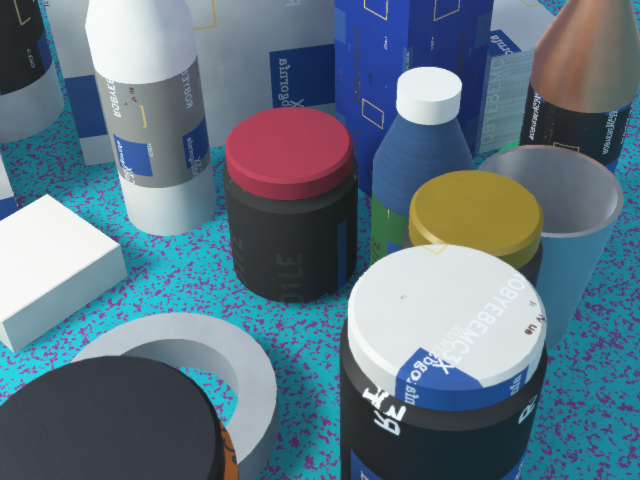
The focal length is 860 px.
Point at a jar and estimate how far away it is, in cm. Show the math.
Pixel: (440, 367)
Edge pixels: (340, 362), (546, 362)
Apparent size = 546 − 340 = 206 px
Real size ≈ 7.3 cm
Depth = focal length × real size ÷ apparent size = 860 × 7.3 ÷ 206 = 30.5 cm
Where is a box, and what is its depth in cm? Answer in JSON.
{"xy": [50, 269], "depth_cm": 49.6}
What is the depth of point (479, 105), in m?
0.555
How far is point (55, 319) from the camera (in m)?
0.498
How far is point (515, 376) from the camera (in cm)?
28.2
